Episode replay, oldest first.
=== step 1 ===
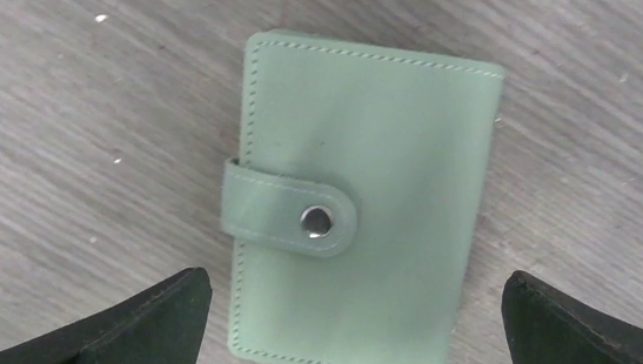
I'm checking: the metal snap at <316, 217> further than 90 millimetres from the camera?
Yes
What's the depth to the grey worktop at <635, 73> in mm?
159 millimetres
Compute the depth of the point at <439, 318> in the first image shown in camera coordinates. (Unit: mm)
164 millimetres
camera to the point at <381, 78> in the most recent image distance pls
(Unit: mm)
149 millimetres
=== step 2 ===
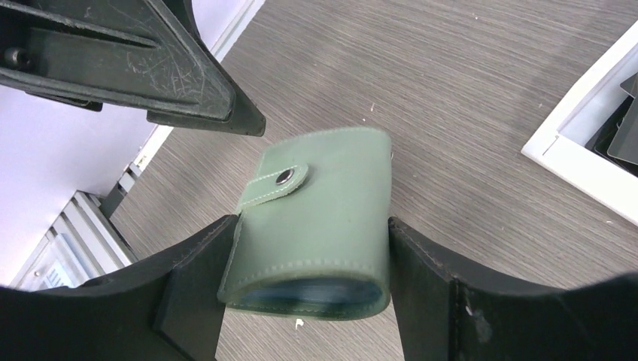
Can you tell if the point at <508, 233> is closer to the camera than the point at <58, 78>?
No
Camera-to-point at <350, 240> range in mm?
117 millimetres
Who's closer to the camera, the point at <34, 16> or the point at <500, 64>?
The point at <34, 16>
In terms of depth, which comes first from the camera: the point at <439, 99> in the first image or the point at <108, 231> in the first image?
The point at <439, 99> in the first image
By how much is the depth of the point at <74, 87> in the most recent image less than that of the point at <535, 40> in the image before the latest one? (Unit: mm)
46 millimetres
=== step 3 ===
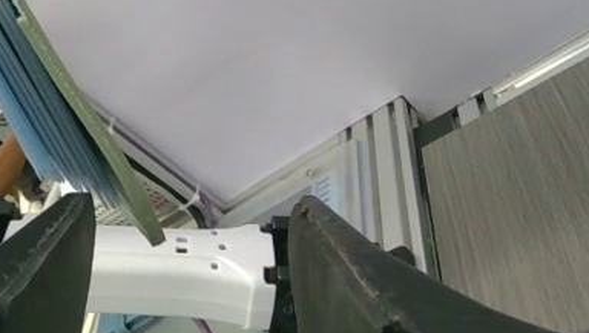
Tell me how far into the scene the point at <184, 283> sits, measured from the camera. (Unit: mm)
456 millimetres
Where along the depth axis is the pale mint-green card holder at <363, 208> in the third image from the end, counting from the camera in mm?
156 millimetres
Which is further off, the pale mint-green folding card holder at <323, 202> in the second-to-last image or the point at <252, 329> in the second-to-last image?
The point at <252, 329> in the second-to-last image
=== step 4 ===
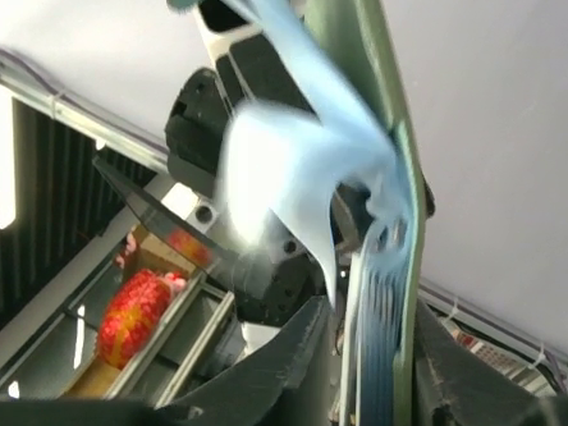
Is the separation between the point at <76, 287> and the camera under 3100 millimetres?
No
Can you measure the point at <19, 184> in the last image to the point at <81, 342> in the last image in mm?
1331 millimetres
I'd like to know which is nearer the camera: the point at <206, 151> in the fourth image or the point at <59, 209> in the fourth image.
The point at <206, 151> in the fourth image
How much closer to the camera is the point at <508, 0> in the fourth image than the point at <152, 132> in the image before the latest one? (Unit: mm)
311 millimetres
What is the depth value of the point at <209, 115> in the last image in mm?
327 millimetres
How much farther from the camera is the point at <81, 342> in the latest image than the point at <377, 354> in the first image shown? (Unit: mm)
4053 millimetres
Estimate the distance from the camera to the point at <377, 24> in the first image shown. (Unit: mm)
163 millimetres
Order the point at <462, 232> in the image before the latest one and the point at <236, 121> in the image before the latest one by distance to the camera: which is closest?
The point at <462, 232> in the image before the latest one
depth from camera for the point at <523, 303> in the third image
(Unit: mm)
512 millimetres
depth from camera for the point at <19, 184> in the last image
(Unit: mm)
3461 millimetres
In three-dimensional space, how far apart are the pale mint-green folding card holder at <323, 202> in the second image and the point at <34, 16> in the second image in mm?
118 millimetres
